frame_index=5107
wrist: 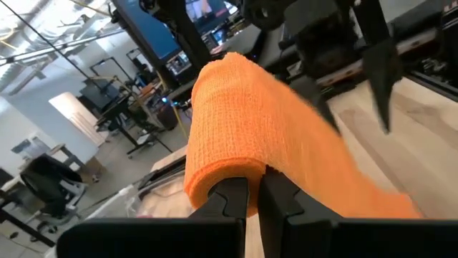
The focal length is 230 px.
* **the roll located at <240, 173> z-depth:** 9 centimetres
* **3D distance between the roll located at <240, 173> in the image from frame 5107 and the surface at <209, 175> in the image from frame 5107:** 1 centimetre
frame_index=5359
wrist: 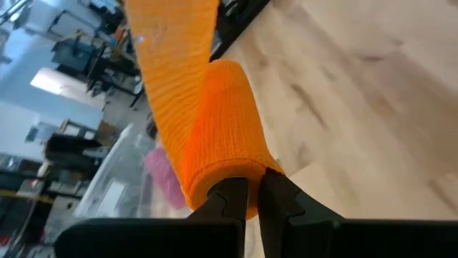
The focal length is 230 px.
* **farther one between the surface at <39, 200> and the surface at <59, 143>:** the surface at <59, 143>
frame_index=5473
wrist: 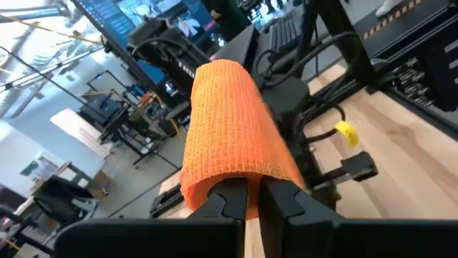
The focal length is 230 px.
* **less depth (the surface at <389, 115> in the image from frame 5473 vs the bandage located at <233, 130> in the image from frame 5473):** the bandage located at <233, 130> in the image from frame 5473
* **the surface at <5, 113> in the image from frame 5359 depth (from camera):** 357 centimetres
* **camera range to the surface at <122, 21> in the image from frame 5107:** 83 centimetres
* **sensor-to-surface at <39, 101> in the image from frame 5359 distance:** 379 centimetres
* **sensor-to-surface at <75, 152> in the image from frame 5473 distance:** 455 centimetres
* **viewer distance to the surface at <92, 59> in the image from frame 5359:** 354 centimetres
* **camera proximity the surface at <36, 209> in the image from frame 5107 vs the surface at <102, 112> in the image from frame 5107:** the surface at <36, 209> in the image from frame 5107
